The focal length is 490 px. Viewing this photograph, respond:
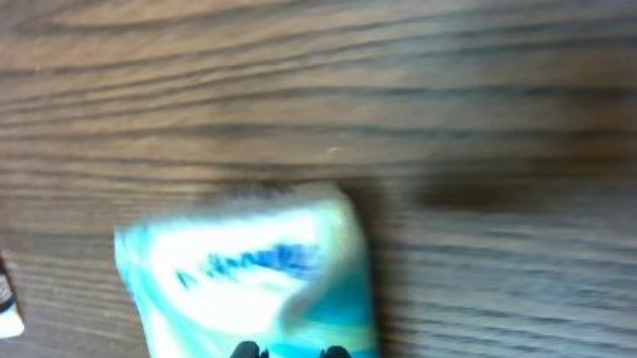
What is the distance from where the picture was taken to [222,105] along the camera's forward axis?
0.138 meters

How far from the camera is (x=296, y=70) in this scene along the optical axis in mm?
126

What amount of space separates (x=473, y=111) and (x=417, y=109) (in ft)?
0.042

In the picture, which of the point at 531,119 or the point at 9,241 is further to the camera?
the point at 9,241

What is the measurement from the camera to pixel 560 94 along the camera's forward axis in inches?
4.11

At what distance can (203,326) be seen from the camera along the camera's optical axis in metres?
0.144

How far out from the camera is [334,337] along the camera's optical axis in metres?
0.130

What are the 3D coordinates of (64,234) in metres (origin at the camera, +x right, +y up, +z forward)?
(-0.095, -0.021, 0.180)

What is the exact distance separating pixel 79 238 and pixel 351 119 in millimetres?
115

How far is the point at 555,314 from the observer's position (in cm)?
11.7

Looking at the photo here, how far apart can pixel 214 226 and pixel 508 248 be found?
80 mm

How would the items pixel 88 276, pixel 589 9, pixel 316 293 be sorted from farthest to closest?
pixel 88 276
pixel 316 293
pixel 589 9

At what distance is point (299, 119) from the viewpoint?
13.0 centimetres

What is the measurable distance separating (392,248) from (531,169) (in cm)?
3.9

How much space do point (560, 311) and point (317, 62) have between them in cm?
8.3

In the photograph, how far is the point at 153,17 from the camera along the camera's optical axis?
139mm

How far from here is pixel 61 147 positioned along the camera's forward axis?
16.8cm

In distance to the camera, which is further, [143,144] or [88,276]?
[88,276]

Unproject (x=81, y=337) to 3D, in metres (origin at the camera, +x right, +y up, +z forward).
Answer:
(-0.095, -0.063, 0.192)

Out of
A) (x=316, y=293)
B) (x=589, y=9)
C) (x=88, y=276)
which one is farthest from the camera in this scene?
(x=88, y=276)

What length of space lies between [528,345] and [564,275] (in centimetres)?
2.1

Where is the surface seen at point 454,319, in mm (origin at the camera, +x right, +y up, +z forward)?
(35, -36, 127)
